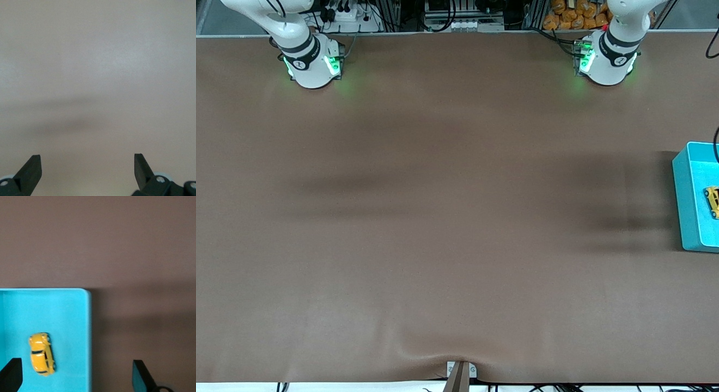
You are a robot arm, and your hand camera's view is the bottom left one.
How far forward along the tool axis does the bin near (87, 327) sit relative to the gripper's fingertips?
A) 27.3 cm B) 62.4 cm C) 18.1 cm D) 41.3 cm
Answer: C)
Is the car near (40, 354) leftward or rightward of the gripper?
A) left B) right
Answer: A)
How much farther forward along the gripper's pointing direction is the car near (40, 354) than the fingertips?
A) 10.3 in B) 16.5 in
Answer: A)
